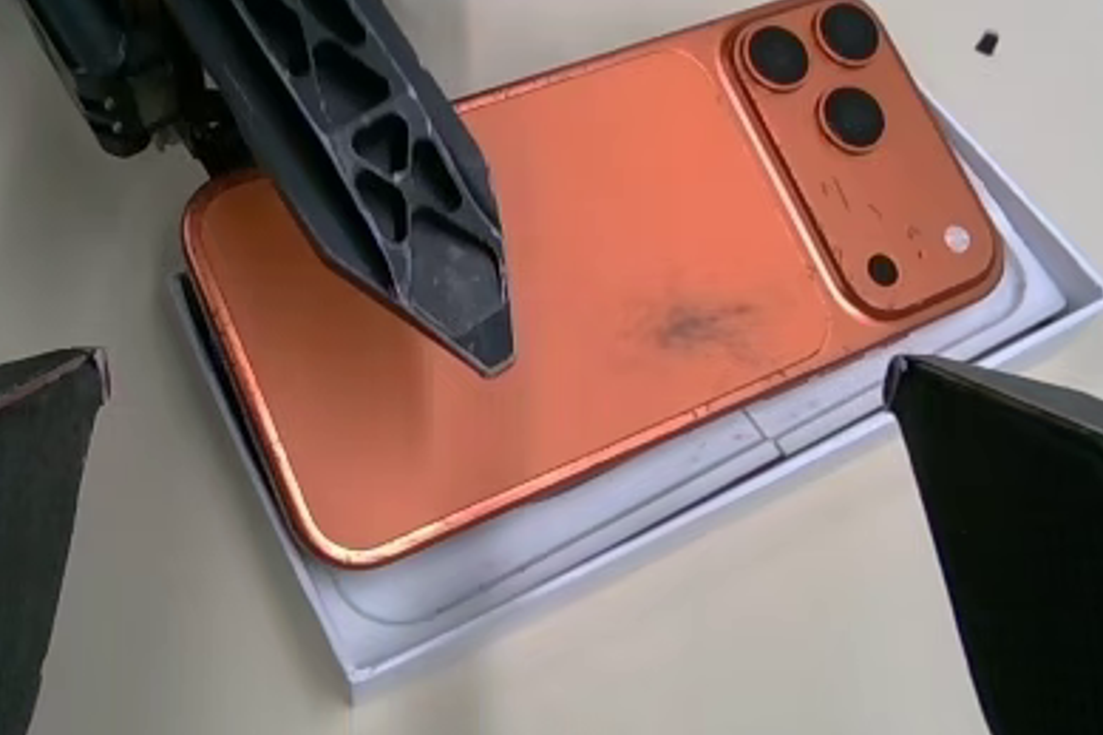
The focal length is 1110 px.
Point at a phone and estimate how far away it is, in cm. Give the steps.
Position in the image: (738, 205)
Edges: (523, 83), (666, 435)
Span in the image = sqrt((666 - 523)^2 + (435 - 83)^2) = 380 px
Physical span ≈ 7.5 cm
Distance = focal length * physical span / span in the image = 1110 * 7.5 / 380 = 21.9 cm
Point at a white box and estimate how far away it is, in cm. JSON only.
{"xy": [398, 617], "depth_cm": 19.6}
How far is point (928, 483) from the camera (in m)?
0.095
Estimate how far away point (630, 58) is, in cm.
23.1
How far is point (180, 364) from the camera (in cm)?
22.5
